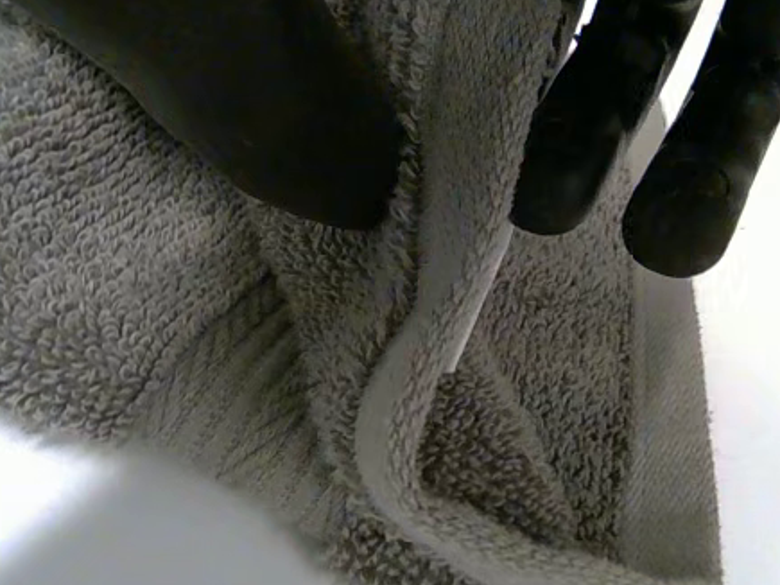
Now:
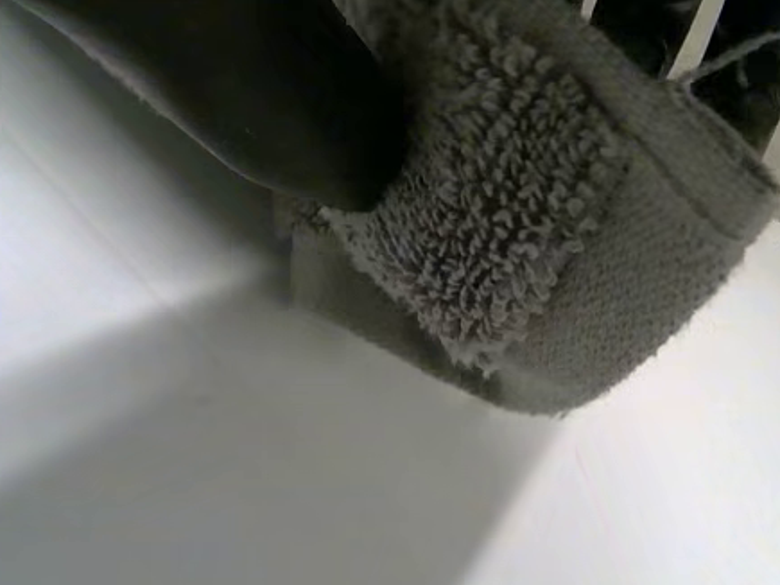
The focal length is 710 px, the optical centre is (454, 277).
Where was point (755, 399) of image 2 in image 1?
[777, 205]
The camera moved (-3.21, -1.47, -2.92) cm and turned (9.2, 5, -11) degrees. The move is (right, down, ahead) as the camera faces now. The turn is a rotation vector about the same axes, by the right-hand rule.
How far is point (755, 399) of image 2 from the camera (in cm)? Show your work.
Match in image 1: (777, 205)
Lens distortion: small
With the camera's turn undone = (777, 205) rotated by (-9.2, -5, 11) degrees = (703, 374)
Disparity in x = 703 - 755 = -52 px
Pixels from centre = 703 - 454 = 249 px
Depth = (focal length * move right - pixels from centre * move ahead) / disparity = (710 * (-3.21) - 249 * (-2.92)) / (-52) = (-2279.1 - (-727.08)) / (-52) = -1552.02 / (-52) = 29.8 cm
